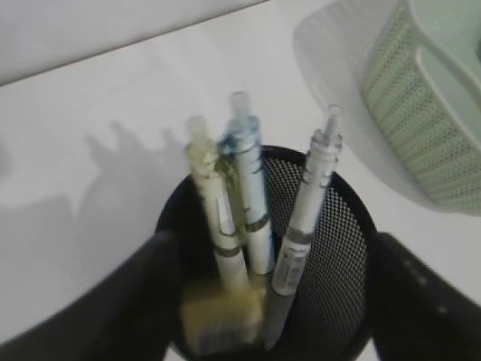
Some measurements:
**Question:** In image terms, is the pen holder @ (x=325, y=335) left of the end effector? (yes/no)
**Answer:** No

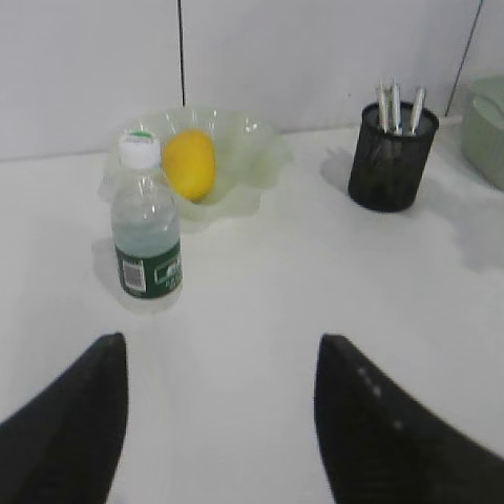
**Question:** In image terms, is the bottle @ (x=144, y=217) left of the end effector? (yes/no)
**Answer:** Yes

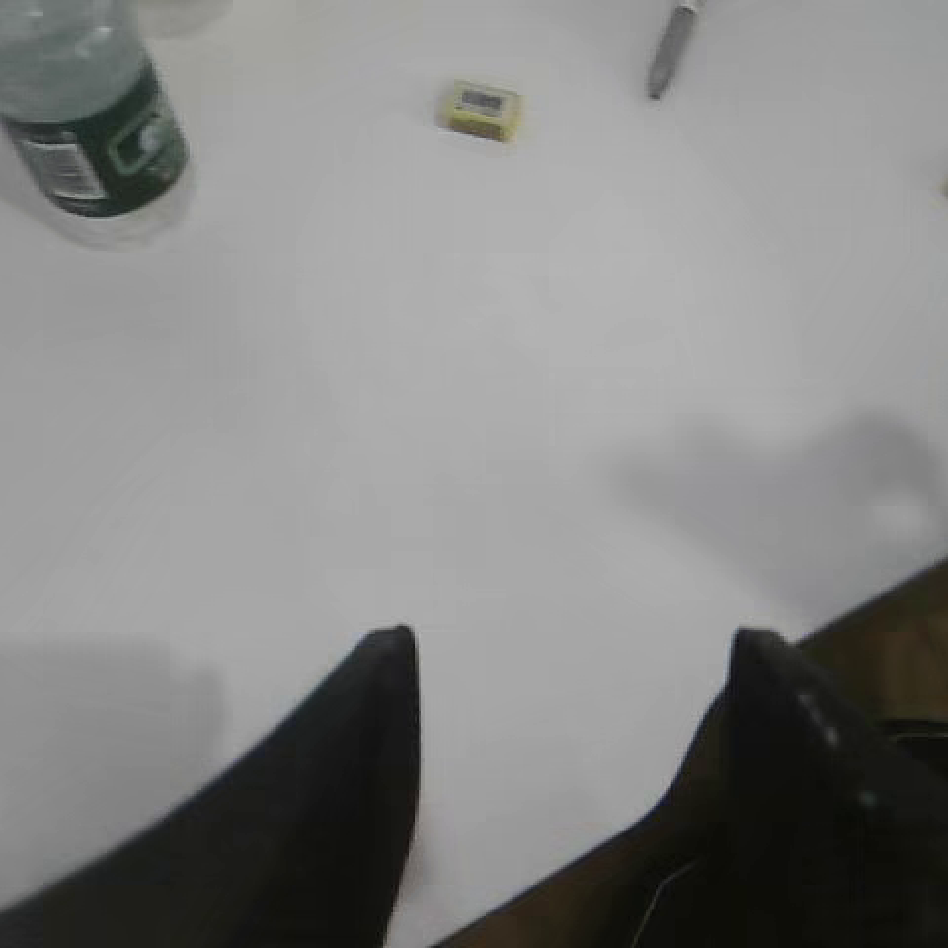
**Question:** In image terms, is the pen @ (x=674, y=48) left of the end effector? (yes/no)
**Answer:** No

